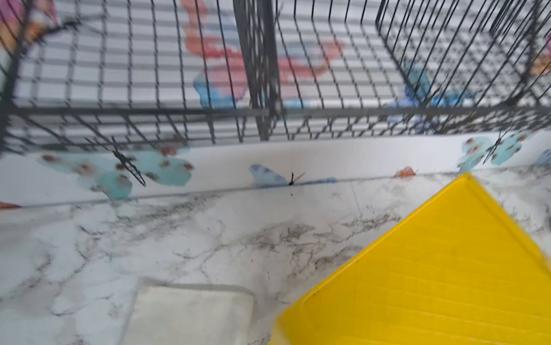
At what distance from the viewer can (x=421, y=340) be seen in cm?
15.3

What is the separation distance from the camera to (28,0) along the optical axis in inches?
10.21

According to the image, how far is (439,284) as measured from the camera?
171 millimetres

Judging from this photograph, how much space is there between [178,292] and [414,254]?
0.292 meters

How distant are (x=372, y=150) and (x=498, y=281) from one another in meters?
0.288

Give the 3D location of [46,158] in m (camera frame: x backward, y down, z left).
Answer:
(-0.377, -0.008, 0.228)

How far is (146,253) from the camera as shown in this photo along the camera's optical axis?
0.408m

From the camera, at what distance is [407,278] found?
0.564 ft

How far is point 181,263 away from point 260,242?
98 mm

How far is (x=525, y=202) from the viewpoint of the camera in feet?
1.599

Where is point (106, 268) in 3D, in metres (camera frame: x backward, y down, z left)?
(-0.396, 0.109, 0.191)

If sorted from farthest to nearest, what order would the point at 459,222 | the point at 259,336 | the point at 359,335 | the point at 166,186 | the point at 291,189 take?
the point at 291,189, the point at 166,186, the point at 259,336, the point at 459,222, the point at 359,335

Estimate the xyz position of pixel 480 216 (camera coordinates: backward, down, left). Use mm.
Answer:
(-201, 29, -150)

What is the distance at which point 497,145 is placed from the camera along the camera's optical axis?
48.4 cm

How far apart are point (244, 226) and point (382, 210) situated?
0.688ft

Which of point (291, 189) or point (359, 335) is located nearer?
point (359, 335)

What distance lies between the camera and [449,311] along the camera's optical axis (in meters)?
0.162

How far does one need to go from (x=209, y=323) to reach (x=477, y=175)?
19.64 inches

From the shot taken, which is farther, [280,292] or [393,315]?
[280,292]

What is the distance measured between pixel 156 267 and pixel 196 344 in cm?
10.2

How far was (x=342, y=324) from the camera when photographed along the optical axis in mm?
157

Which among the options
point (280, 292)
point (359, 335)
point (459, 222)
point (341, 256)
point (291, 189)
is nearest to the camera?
point (359, 335)

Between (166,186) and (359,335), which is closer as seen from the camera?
(359,335)
